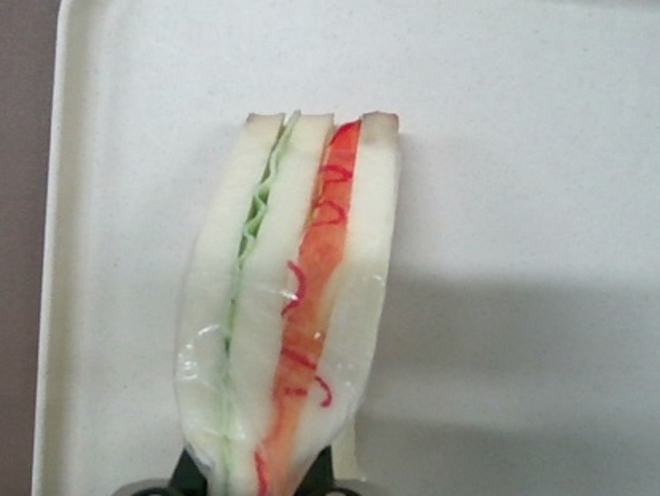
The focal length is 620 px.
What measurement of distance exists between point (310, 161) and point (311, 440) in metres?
0.07

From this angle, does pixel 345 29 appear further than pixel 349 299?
Yes

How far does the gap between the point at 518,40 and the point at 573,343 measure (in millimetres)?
99

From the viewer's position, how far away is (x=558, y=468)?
0.684 ft

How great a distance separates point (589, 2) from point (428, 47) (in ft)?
0.17

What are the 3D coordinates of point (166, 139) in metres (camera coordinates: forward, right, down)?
(0.203, -0.054, -0.036)

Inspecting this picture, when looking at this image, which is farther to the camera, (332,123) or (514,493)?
(514,493)

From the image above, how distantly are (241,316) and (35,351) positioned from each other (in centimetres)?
11.7

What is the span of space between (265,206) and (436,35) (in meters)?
0.09

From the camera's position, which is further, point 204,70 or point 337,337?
point 204,70

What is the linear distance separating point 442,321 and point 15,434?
0.514 feet

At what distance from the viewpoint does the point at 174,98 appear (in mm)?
202

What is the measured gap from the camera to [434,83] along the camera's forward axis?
198 millimetres

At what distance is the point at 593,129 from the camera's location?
19.8 cm

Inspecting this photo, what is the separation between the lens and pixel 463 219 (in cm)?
20.2

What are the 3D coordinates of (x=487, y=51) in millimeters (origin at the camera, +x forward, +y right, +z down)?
(197, 49, -62)

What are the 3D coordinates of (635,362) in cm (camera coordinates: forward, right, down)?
(20.5, 10.0, 3.8)

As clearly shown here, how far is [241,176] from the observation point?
0.16 meters

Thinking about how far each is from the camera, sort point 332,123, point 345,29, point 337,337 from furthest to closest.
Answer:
1. point 345,29
2. point 332,123
3. point 337,337

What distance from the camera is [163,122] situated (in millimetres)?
202

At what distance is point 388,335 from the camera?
0.677 ft

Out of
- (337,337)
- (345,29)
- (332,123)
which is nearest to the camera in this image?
(337,337)

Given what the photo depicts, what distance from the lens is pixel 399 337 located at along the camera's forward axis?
20.6cm
